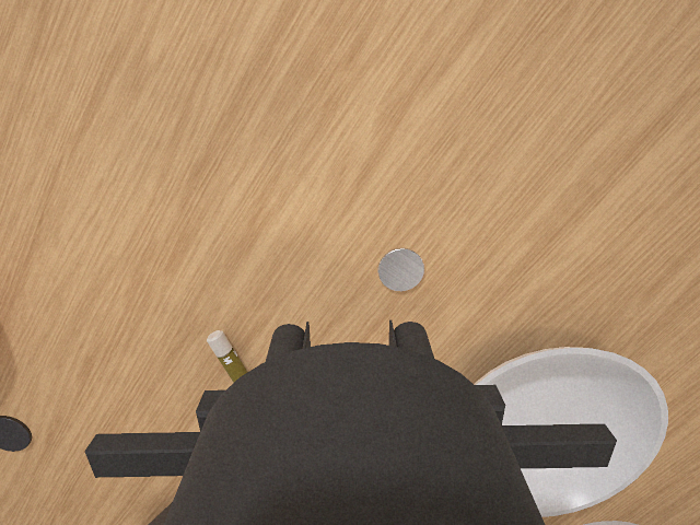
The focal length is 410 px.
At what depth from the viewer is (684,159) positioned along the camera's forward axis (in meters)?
0.166

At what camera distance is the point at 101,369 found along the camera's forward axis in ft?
0.671

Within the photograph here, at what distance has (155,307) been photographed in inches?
7.54

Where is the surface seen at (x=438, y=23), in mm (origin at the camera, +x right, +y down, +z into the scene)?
(32, -86, 148)

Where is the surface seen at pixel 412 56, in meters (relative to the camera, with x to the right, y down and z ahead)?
(0.023, -0.076, 0.152)

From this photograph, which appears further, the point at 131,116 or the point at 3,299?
the point at 3,299

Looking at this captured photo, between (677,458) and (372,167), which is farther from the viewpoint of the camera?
(677,458)

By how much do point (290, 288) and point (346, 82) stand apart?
90 mm

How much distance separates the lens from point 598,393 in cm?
20.5

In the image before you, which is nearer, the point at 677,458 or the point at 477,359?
the point at 477,359

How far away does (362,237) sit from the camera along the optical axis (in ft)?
0.586

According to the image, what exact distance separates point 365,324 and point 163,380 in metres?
0.107

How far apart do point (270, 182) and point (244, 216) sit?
1.9 cm

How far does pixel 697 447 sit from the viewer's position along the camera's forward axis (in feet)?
0.741

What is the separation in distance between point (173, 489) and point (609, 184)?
274 mm

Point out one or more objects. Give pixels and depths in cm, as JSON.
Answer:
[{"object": "bowl", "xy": [583, 401], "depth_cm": 20.8}, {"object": "coin", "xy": [400, 269], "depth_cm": 18.2}]

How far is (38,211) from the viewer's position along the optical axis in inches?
6.84

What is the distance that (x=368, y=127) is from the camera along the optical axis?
0.161 meters
